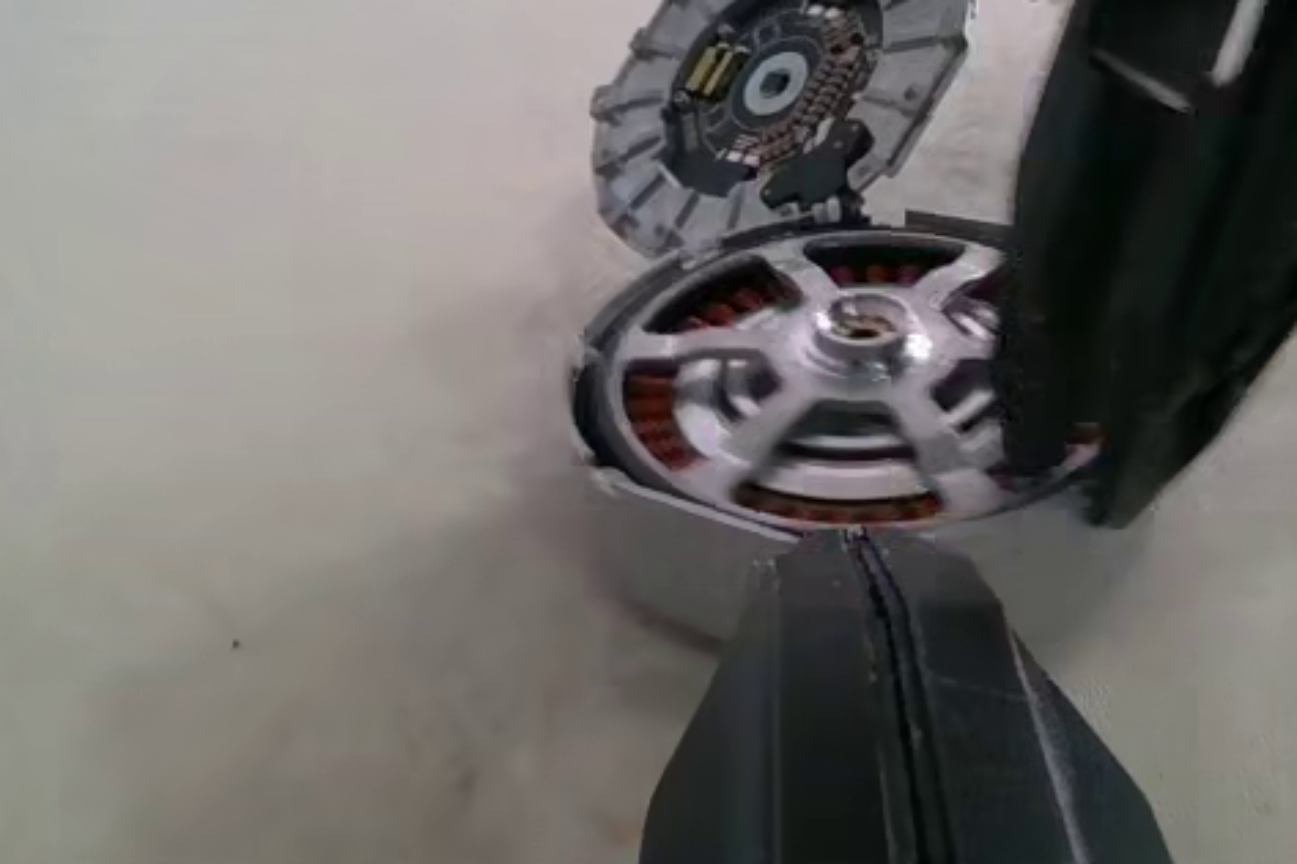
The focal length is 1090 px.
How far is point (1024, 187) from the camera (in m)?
0.14
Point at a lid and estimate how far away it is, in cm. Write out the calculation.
Position in the image: (788, 75)
Endpoints: (664, 1), (910, 151)
Apparent size = sqrt((910 - 664)^2 + (151 - 1)^2) = 288 px
Physical size ≈ 5.6 cm
Distance = focal length * physical size / apparent size = 1090 * 5.6 / 288 = 21.2 cm
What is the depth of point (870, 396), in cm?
16.4
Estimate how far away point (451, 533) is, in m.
0.18
